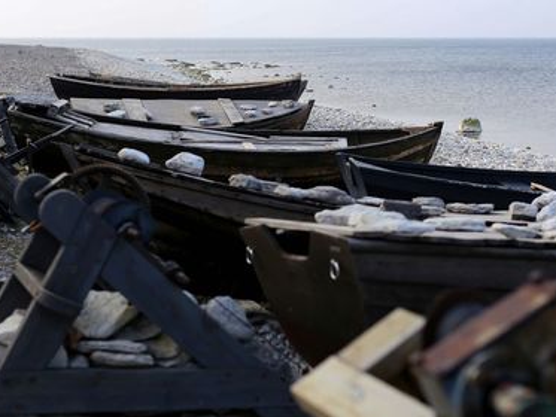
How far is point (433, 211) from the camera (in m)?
6.97
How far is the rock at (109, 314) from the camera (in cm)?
506.6
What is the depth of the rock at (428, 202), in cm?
777.3
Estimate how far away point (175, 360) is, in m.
4.89
